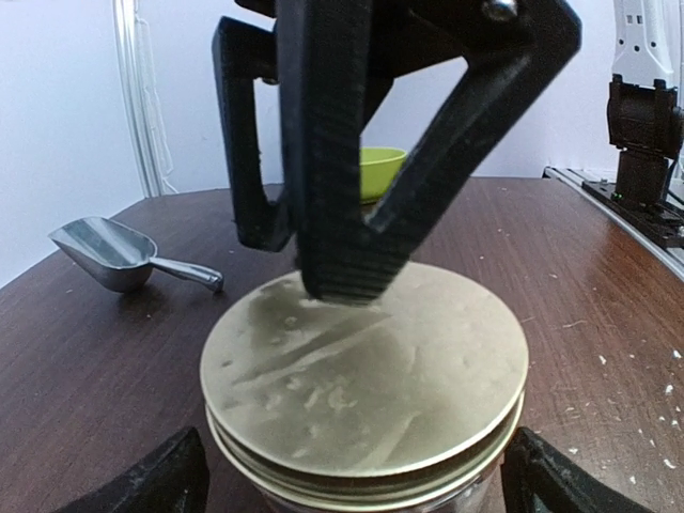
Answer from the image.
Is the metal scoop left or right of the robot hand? left
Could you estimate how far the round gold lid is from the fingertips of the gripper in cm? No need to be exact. 4 cm
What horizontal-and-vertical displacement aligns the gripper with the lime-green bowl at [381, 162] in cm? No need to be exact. right: 3 cm and up: 4 cm
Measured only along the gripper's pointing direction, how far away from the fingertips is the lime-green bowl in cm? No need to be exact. 32 cm
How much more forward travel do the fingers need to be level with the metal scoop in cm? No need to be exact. 18 cm
